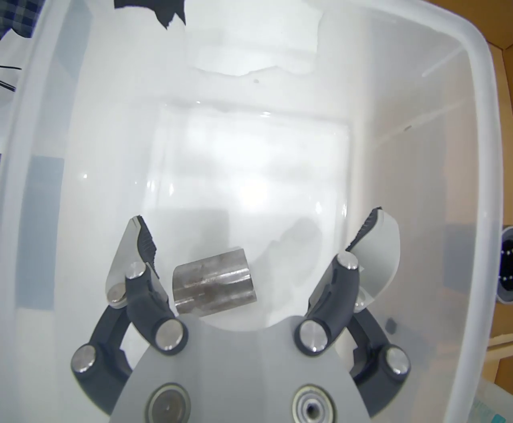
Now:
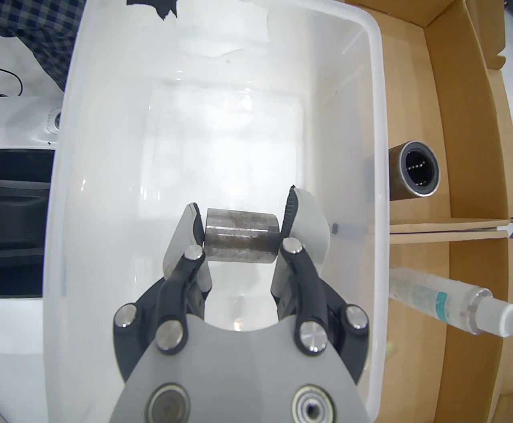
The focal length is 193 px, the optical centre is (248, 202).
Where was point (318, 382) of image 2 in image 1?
on the gripper
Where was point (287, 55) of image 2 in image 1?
[338, 74]
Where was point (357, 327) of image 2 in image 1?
on the gripper
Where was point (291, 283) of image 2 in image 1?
on the gripper
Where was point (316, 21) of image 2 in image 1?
[392, 31]
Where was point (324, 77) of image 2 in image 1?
[391, 110]
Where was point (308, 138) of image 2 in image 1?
[353, 182]
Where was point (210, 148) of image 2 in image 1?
[226, 192]
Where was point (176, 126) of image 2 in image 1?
[185, 162]
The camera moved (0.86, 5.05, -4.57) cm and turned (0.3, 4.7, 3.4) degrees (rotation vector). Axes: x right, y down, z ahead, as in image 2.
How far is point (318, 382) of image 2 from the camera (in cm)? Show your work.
In image 1: it moves with the camera, so can't triangulate
Depth by eye ≈ 4.7 cm
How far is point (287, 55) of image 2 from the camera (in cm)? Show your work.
In image 1: (338, 74)
Lens distortion: too large to triangulate
Depth by eye ≈ 17.8 cm
